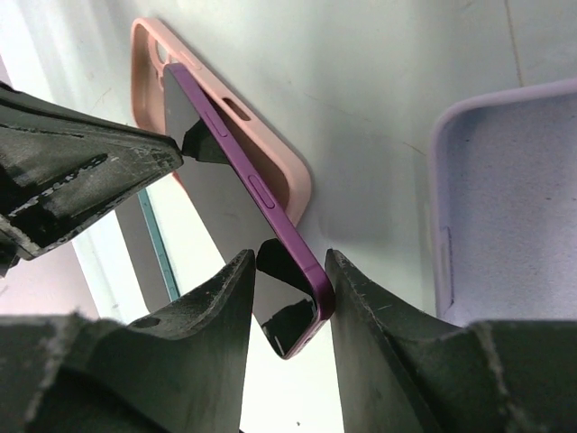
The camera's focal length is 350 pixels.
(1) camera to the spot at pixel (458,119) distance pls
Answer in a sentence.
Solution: That's 104 mm.
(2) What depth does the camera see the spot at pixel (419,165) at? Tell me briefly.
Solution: Approximately 117 mm.
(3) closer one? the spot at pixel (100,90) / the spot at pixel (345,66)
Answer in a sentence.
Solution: It's the spot at pixel (345,66).
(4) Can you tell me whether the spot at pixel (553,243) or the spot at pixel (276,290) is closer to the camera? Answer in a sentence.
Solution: The spot at pixel (553,243) is nearer.
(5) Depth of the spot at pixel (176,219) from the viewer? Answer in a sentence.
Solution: That's 269 mm.
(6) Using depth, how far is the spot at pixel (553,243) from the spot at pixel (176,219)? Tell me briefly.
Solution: Estimated: 236 mm.
